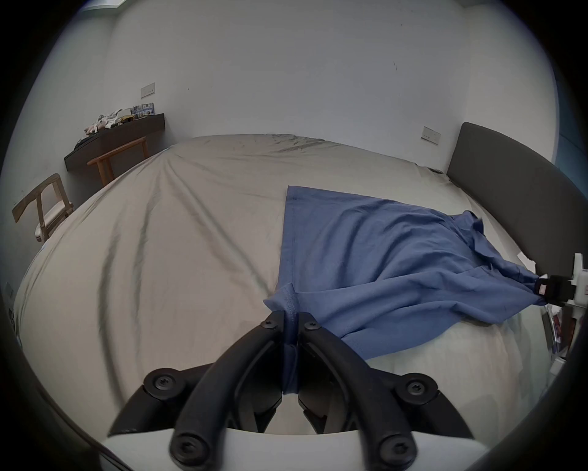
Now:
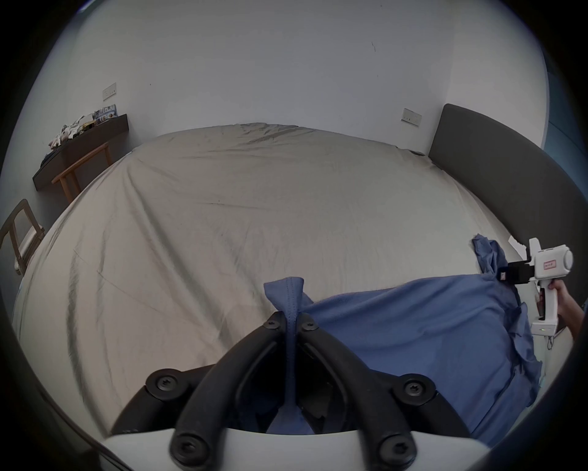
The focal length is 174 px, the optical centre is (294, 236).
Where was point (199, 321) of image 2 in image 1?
[234, 271]
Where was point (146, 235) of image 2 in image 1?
[192, 211]
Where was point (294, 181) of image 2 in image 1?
[318, 185]
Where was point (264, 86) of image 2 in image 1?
[294, 100]
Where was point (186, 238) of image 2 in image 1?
[228, 216]
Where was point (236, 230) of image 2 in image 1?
[270, 214]
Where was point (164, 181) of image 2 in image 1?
[205, 174]
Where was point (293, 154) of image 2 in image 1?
[318, 164]
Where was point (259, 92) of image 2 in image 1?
[290, 106]
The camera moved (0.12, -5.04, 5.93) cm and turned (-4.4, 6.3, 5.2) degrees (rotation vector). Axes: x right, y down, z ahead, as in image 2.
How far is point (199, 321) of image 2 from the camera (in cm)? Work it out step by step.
Match in image 1: (234, 271)
Lens distortion: too large to triangulate
Depth ≈ 14.9 cm
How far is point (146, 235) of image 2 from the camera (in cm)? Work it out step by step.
Match in image 1: (192, 211)
Lens distortion: too large to triangulate
Depth ≈ 21.7 cm
